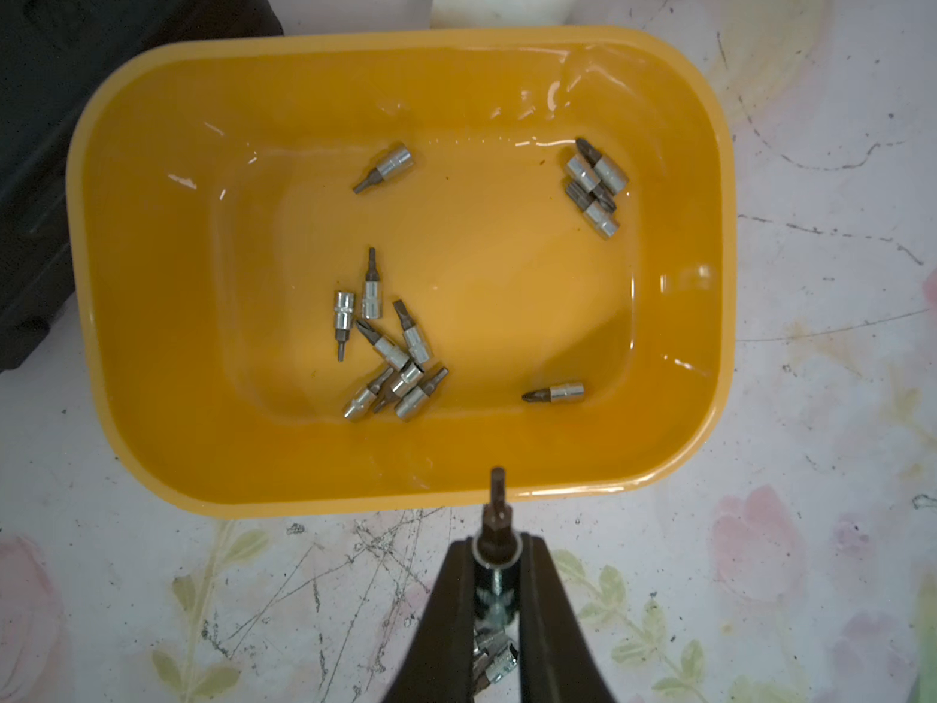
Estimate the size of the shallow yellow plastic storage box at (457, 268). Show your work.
Actual span ≈ 24.3 cm
Endpoints: (77, 285), (734, 256)
Span in the image = √((734 − 77)² + (285 − 256)²) = 658 px
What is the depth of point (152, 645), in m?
0.227
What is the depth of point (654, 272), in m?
0.204
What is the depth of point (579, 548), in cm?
23.0
